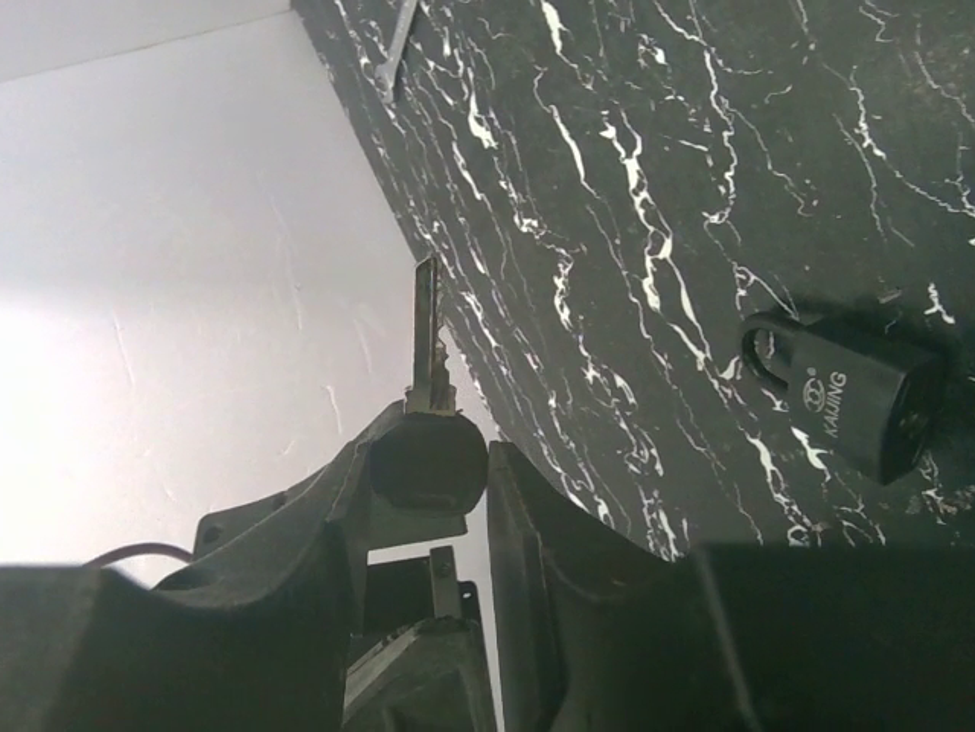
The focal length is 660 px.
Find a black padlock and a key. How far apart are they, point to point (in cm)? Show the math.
Black padlock: pixel (861, 385), depth ≈ 25.3 cm
Key: pixel (430, 395), depth ≈ 14.1 cm
Offset in the image plane ≈ 16.4 cm
Depth offset = 25.3 - 14.1 = 11.2 cm
Total distance = sqrt(offset in the image plane^2 + depth offset^2) = sqrt(16.4^2 + 11.2^2) = 19.9 cm
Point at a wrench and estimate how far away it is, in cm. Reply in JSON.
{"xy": [386, 72], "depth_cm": 59.4}
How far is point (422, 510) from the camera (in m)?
0.15
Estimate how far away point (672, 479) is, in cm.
44.8
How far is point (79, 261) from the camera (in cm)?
70.5
